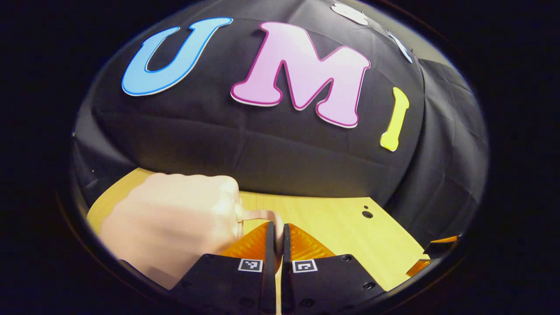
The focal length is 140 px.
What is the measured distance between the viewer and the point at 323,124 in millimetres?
363

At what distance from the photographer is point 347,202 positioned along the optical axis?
556mm

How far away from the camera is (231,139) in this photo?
0.331 metres

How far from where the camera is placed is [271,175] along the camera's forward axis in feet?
1.311

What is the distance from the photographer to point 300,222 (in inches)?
16.16

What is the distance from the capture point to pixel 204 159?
1.111 feet

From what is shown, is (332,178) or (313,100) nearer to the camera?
(313,100)

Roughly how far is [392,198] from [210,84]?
1143mm

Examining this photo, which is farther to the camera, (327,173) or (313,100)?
(327,173)

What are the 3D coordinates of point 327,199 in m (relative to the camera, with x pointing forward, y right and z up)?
(0.542, 0.203, -0.188)

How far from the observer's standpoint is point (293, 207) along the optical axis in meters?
0.465

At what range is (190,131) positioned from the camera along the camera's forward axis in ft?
0.964

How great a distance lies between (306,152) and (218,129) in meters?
0.244

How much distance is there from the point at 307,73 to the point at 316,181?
373 millimetres

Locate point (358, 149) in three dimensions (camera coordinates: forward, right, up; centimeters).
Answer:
(43.6, 27.9, 4.2)

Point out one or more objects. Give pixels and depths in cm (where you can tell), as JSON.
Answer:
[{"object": "thin pink handle", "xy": [258, 214]}, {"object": "small pale pink suitcase", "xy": [170, 218]}, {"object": "wooden table", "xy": [332, 223], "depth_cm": 42.7}]

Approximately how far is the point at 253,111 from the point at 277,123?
6.6 cm

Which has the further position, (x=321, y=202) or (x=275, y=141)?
(x=321, y=202)
